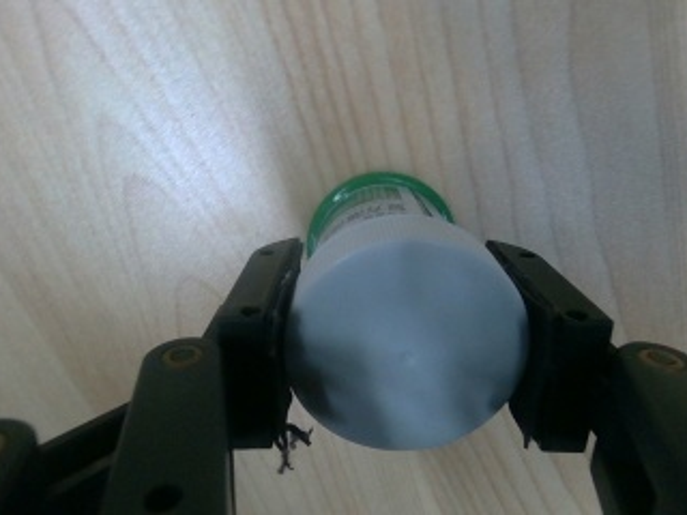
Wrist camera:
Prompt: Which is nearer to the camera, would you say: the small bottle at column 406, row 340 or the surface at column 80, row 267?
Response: small bottle at column 406, row 340

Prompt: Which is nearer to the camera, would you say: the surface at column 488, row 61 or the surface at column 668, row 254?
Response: surface at column 488, row 61

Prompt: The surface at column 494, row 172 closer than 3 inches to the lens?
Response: nope

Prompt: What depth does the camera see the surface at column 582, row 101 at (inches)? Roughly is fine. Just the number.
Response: 5

